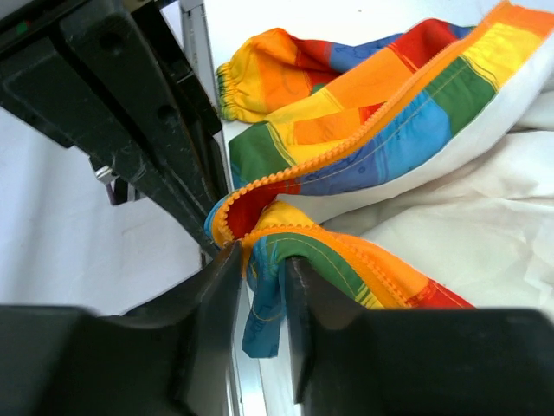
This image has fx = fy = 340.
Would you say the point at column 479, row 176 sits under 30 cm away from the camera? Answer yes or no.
yes
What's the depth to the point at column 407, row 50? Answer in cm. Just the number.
26.1
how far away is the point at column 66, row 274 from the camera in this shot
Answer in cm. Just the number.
40.0
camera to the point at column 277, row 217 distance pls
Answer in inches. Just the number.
5.9
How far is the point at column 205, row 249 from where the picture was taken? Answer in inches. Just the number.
6.8
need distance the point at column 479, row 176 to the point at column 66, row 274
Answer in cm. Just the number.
43.5
